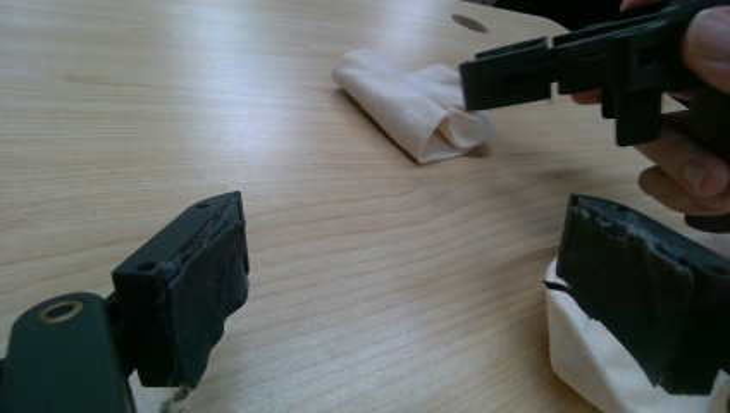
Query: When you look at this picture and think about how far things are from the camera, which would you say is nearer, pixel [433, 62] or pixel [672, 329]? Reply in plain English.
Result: Of the two, pixel [433, 62] and pixel [672, 329], the one nearest the camera is pixel [672, 329].
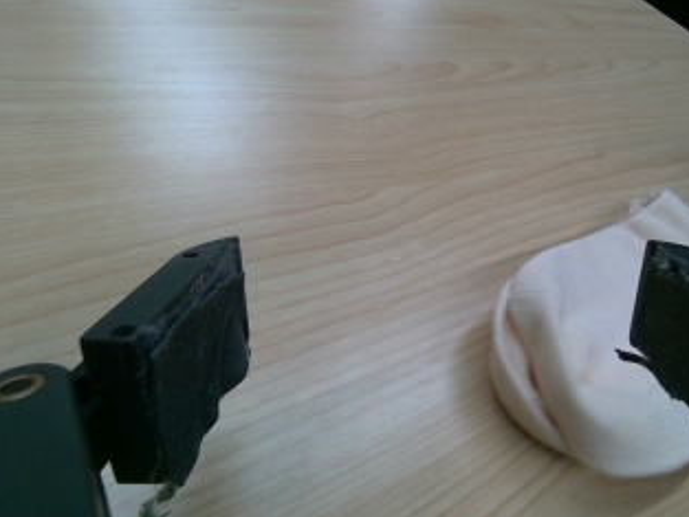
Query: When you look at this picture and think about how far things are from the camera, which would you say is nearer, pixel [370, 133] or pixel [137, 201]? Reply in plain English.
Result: Of the two, pixel [370, 133] and pixel [137, 201], the one nearest the camera is pixel [137, 201].
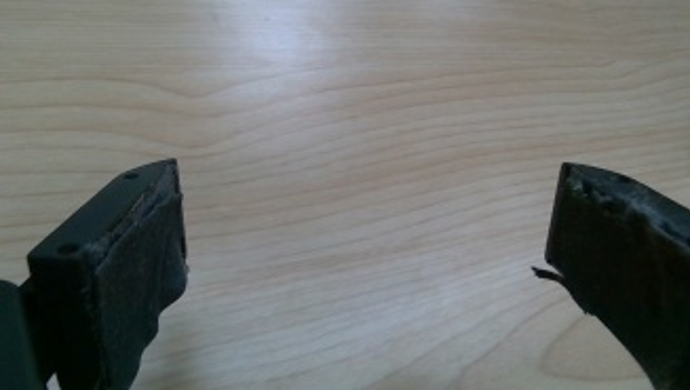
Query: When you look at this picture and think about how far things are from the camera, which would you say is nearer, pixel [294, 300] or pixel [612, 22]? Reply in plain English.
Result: Of the two, pixel [294, 300] and pixel [612, 22], the one nearest the camera is pixel [294, 300].
